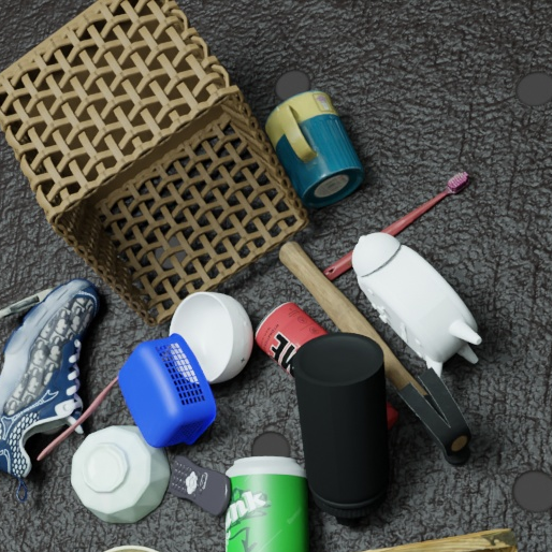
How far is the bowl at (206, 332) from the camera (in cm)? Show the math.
Edge pixels: (185, 297), (242, 369)
Real size across the view ~ 10.4 cm
Size in pixels = sqrt((242 - 185)**2 + (369 - 297)**2) = 92 px
Focal length ~ 990 px
Distance = focal length * real size / size in pixels = 990 * 10.4 / 92 = 111.9 cm
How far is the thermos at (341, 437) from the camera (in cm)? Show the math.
Edge pixels: (336, 332), (349, 521)
Real size across the view ~ 19.0 cm
Size in pixels = sqrt((349 - 336)**2 + (521 - 332)**2) = 189 px
Distance = focal length * real size / size in pixels = 990 * 19.0 / 189 = 99.5 cm
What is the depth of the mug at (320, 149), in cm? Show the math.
Edge pixels: (290, 97), (342, 199)
Real size across the view ~ 12.9 cm
Size in pixels = sqrt((342 - 290)**2 + (199 - 97)**2) = 114 px
Distance = focal length * real size / size in pixels = 990 * 12.9 / 114 = 112.0 cm
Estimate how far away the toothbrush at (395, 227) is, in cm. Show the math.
Edge pixels: (326, 277), (468, 175)
Real size across the view ~ 19.7 cm
Size in pixels = sqrt((468 - 326)**2 + (277 - 175)**2) = 175 px
Distance = focal length * real size / size in pixels = 990 * 19.7 / 175 = 111.4 cm
